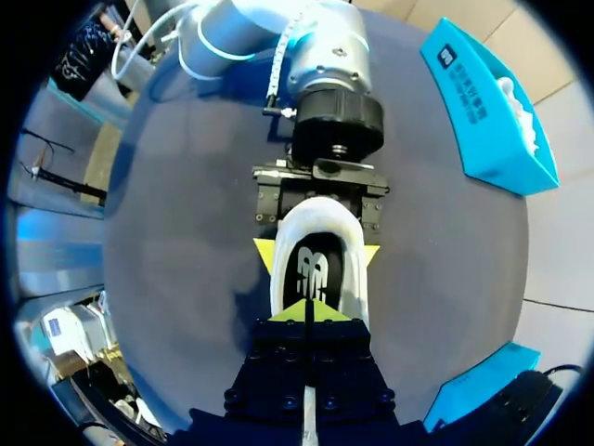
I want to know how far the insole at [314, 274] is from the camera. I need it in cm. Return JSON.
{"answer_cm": 18.3}
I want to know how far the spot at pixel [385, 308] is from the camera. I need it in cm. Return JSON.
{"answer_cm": 22.8}
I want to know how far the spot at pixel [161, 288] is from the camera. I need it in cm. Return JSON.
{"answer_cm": 20.4}
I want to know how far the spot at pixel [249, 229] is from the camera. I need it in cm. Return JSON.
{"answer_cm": 22.2}
